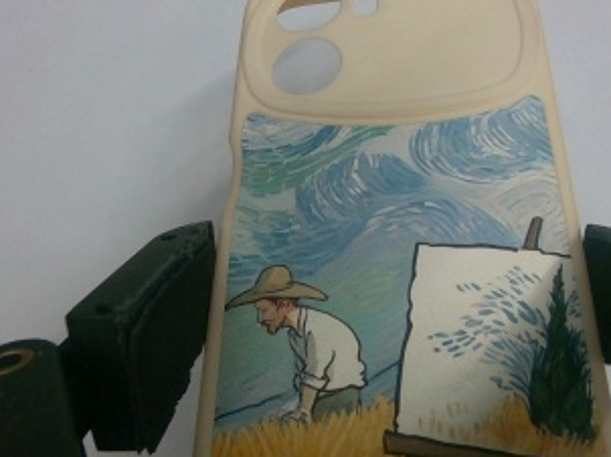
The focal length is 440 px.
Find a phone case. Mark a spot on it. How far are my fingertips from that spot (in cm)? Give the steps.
Where the fingertips would meet: at (395, 247), depth ~ 11.4 cm
Phone case: at (403, 344), depth ~ 7.7 cm
Ahead = object depth - fingertip depth = 7.7 - 11.4 = -3.7 cm
Right of the fingertips ~ -0.2 cm
Down from the fingertips ~ 1.5 cm
Total distance = sqrt(ahead**2 + right**2 + down**2) = sqrt((-3.7)**2 + (-0.2)**2 + 1.5**2) = 4.0 cm
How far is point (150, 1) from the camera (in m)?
0.200
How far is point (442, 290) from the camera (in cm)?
8.0
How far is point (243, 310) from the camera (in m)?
0.080
